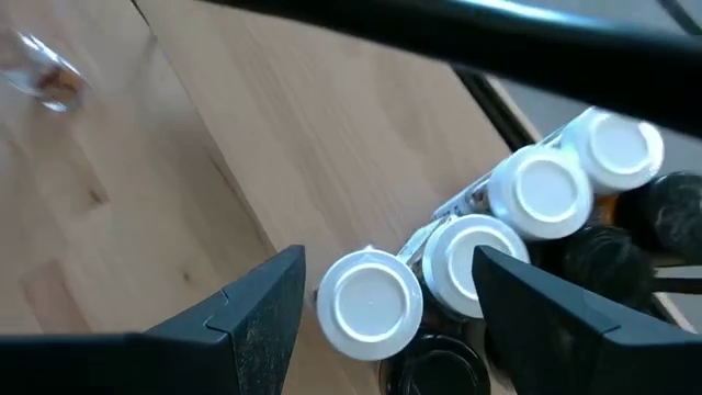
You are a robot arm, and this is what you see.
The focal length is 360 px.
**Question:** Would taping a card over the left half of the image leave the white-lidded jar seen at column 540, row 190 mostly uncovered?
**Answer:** Yes.

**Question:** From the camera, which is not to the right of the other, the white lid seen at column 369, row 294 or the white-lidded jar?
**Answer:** The white lid.

